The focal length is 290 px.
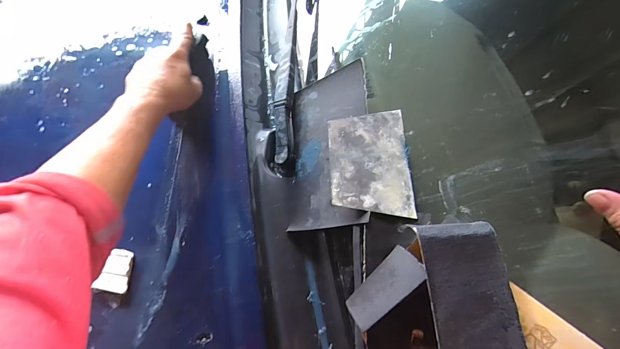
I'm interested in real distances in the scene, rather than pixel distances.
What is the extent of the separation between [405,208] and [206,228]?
265 millimetres

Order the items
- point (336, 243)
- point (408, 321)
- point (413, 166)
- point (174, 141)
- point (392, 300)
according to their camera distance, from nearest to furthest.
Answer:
point (392, 300) → point (408, 321) → point (413, 166) → point (336, 243) → point (174, 141)

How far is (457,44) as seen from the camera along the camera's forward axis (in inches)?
23.90

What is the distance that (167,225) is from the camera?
0.409 metres

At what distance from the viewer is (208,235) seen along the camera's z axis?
0.397m

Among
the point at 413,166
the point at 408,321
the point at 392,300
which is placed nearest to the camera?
the point at 392,300

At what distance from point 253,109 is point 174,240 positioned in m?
0.252

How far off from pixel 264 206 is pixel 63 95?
428 millimetres

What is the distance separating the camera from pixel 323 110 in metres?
0.444

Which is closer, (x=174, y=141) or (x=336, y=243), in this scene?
(x=336, y=243)

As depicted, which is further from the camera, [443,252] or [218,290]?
[218,290]

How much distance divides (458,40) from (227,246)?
23.77 inches

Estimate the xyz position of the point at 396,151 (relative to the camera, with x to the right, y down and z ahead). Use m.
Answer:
(0.110, -0.029, 0.372)

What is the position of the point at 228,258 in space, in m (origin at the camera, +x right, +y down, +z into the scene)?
(-0.108, 0.111, 0.383)

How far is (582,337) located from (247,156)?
0.428m

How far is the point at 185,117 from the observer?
485mm

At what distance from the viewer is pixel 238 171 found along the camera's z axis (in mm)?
436

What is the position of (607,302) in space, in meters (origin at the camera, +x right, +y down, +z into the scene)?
(0.262, 0.112, 0.256)

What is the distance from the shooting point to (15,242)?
188 mm

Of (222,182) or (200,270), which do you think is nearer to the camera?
(200,270)

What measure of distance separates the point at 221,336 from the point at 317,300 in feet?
0.415

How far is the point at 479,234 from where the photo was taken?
0.921 feet

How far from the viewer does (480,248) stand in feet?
0.911
